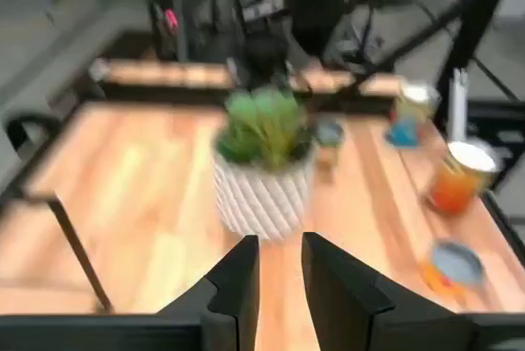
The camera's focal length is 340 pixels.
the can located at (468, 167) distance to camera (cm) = 44
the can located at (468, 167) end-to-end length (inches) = 4
